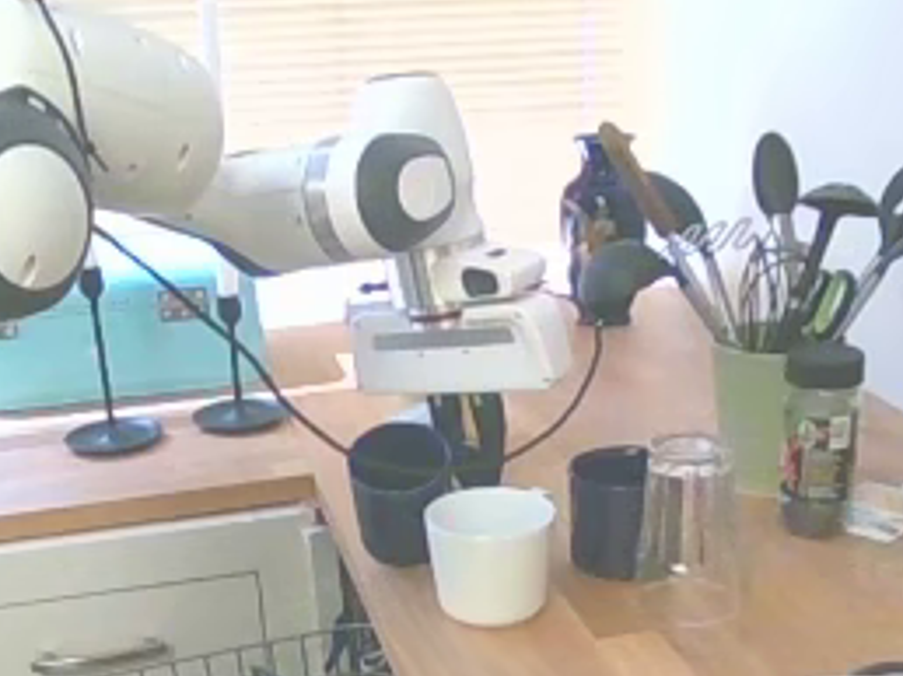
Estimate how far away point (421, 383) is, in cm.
114.6
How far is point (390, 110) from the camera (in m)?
1.012
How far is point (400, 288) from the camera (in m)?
1.089
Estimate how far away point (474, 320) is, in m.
1.088
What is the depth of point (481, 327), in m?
1.091
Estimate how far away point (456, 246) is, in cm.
106.7
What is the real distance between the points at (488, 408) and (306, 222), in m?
0.227
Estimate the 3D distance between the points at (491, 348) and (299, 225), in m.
0.188
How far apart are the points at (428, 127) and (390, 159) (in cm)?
7.7
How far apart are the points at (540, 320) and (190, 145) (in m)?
0.352
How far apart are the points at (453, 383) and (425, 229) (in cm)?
16.1
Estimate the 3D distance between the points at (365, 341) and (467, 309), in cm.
12.2
